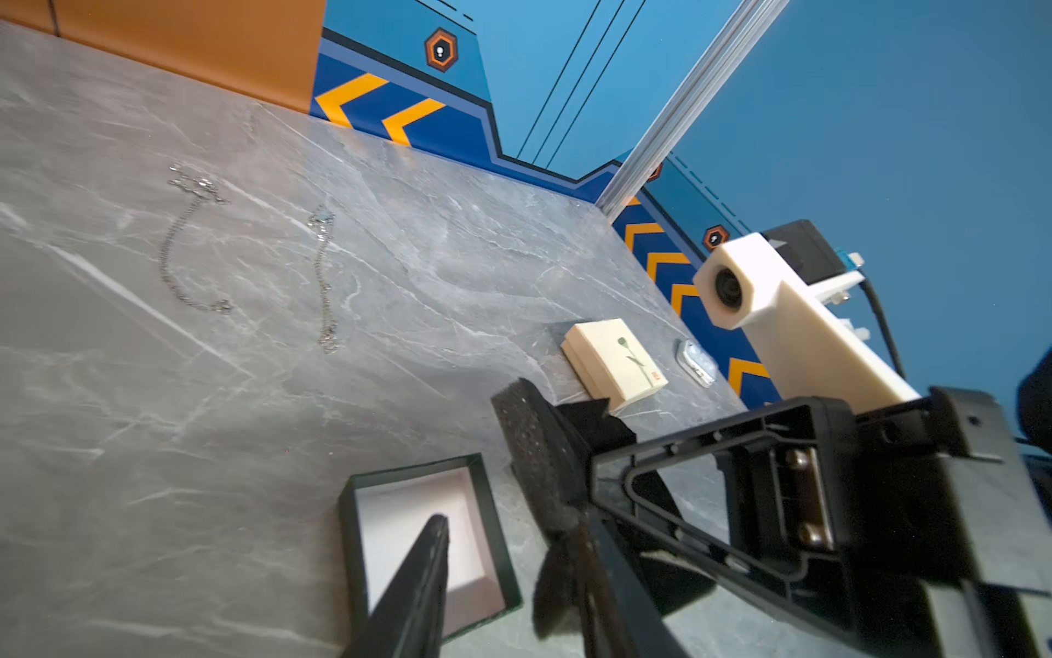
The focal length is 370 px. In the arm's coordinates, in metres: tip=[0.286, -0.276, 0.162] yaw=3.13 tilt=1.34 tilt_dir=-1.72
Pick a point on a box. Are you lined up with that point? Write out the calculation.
Box: at (619, 373)
Where the gripper would land if lowered vertically: (355, 637)
Offset right in the picture ≈ 0.182 m
Offset up in the picture ≈ 0.203 m
Picture right, in the arm's axes = (cos(yaw), sin(yaw)) = (cos(3.13), sin(3.13)) = (-1.000, 0.012)
Picture up, in the arm's axes = (-sin(yaw), cos(yaw)) = (-0.012, -1.000)
Move = offset right × picture right + offset up × picture up = 0.182 × (-1.000, 0.012) + 0.203 × (-0.012, -1.000) = (-0.184, -0.201) m
Target = tip + move = (0.286, -0.276) + (-0.184, -0.201) = (0.102, -0.477) m
Distance to move = √((-0.184)² + (-0.201)²) = 0.273 m
Lined up (within 0.02 m)? 0.273 ≥ 0.02, so no
